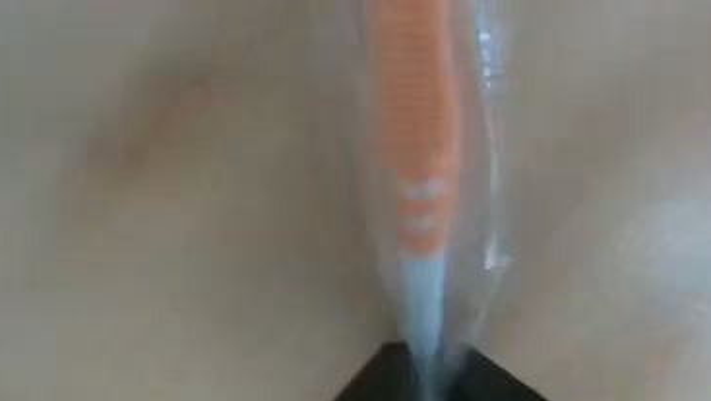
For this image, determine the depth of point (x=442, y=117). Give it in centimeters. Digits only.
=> 8.8
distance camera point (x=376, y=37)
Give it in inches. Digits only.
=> 3.3
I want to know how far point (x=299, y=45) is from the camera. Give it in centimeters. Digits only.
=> 8.3
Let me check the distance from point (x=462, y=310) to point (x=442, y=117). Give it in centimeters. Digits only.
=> 3.4
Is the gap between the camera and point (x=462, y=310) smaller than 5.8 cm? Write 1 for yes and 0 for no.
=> 0
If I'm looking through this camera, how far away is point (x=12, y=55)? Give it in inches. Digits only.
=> 3.2
